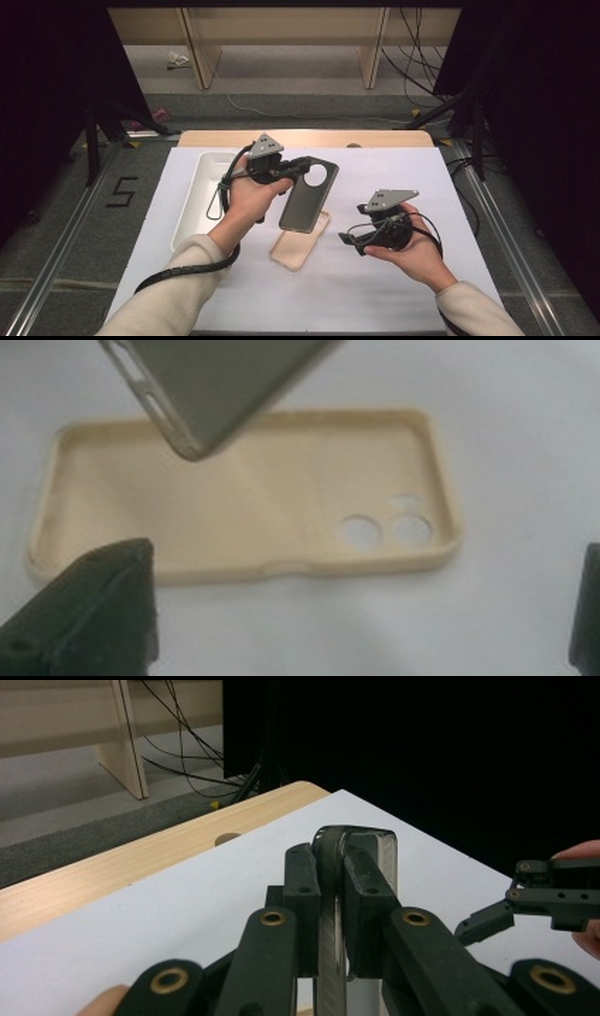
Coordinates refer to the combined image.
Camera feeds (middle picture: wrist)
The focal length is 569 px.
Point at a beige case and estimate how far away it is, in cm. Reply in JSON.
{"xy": [243, 500], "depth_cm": 23.9}
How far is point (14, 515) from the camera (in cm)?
23.3
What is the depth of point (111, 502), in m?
0.236
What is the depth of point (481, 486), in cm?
24.5
